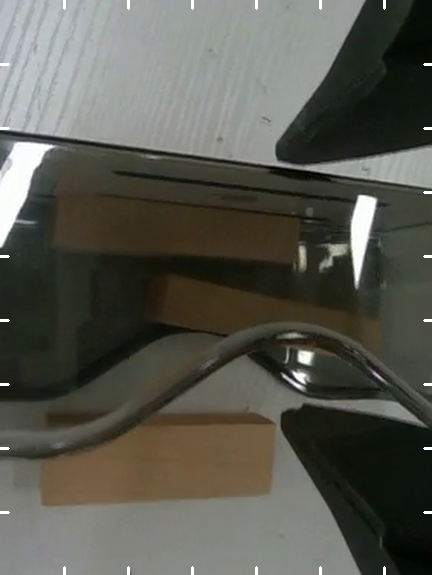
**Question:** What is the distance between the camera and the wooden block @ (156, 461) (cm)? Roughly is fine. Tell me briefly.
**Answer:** Roughly 19 centimetres.

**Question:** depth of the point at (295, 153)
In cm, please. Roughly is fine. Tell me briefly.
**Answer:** 13 centimetres.

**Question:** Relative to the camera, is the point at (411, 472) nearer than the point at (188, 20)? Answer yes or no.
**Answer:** yes

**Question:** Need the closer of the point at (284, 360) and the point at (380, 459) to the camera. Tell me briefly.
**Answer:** The closer one is the point at (380, 459).

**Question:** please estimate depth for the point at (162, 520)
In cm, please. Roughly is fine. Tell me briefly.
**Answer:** Maybe 21 centimetres.

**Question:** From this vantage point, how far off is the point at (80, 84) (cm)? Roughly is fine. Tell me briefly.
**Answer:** 19 centimetres, roughly.

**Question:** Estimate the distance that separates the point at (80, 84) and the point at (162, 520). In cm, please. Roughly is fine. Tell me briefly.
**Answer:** I get 15 centimetres.

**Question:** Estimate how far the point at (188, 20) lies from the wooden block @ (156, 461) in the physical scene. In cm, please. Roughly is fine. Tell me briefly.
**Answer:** About 15 centimetres, straight-line.

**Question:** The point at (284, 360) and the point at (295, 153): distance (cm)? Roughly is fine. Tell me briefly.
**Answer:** I'd say 10 centimetres.

